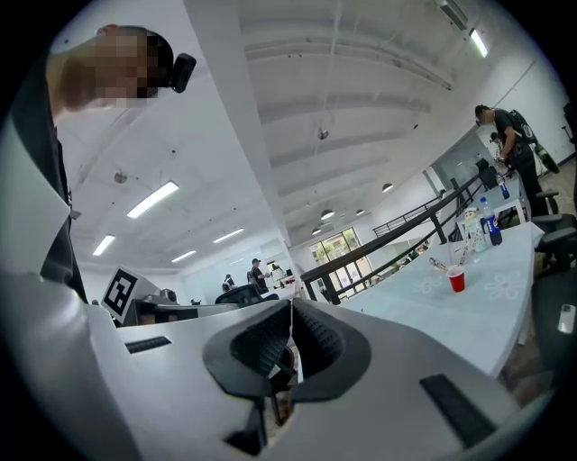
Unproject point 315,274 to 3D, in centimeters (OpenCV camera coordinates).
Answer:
(20.7, 34.7, 105.2)

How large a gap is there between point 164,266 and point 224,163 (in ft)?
19.41

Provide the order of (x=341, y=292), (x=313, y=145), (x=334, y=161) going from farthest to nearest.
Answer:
(x=334, y=161) > (x=313, y=145) > (x=341, y=292)

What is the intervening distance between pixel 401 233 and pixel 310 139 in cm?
311.6

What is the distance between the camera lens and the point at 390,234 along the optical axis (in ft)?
3.63

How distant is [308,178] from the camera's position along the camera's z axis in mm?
4544

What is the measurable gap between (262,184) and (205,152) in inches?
73.26

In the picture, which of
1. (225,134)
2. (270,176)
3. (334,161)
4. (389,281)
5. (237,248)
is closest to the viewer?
(389,281)

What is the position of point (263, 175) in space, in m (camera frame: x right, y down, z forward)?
(-0.332, -0.702, 1.623)

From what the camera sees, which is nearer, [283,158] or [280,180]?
[283,158]

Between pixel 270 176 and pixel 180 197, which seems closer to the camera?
pixel 270 176

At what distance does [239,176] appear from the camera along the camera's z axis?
11.080 feet

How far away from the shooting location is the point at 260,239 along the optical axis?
611.9cm

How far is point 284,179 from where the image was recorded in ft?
13.86

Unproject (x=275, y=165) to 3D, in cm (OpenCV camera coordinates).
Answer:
(-41.0, -183.7, 357.2)

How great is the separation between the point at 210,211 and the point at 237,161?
6.952ft

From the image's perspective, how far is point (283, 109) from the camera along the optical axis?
2132 millimetres

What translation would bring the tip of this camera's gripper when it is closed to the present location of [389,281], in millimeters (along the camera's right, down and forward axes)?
(691, 297, 684)

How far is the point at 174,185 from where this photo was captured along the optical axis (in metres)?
1.89

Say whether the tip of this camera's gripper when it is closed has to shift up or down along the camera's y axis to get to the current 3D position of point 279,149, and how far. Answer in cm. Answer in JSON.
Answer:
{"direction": "up", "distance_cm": 208.4}

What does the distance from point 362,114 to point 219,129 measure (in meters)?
3.41

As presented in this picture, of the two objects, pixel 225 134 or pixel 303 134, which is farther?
pixel 303 134

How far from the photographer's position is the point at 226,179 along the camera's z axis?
10.880ft

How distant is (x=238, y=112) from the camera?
798 millimetres

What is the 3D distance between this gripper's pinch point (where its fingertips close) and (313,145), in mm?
4011

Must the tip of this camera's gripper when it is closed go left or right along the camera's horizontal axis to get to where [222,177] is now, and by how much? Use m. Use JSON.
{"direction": "left", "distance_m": 1.762}

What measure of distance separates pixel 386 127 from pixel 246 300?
5.43 metres
